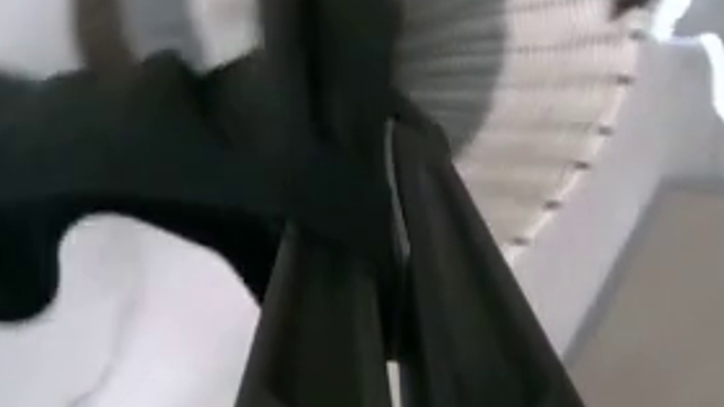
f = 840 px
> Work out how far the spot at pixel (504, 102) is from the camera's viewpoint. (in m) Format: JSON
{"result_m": 0.782}
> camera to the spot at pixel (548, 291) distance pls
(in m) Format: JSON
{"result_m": 1.380}
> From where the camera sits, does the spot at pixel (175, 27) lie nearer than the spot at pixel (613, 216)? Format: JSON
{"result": true}
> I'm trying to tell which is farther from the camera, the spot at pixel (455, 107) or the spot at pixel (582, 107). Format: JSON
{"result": "spot at pixel (455, 107)"}
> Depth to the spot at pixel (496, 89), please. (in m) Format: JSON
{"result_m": 0.796}
